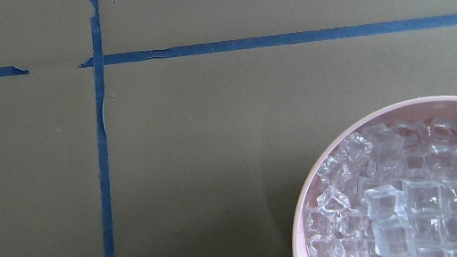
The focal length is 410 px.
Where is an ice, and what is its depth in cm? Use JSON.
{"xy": [385, 200], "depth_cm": 31.6}
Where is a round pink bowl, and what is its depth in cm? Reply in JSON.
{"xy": [444, 106], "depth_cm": 29.0}
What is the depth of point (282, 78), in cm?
38.7
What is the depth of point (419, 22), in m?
0.373
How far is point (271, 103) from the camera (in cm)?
38.6
